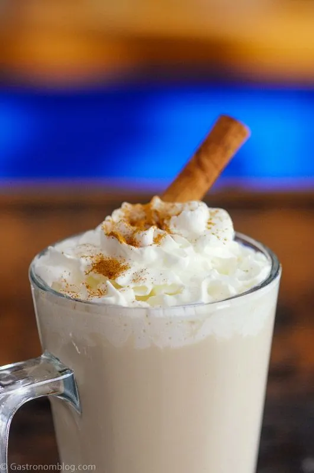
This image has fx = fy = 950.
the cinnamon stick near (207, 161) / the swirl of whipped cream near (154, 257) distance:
5.8 centimeters
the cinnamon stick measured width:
1.1 centimeters
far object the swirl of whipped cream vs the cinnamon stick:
The cinnamon stick
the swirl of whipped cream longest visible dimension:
6.6 centimeters
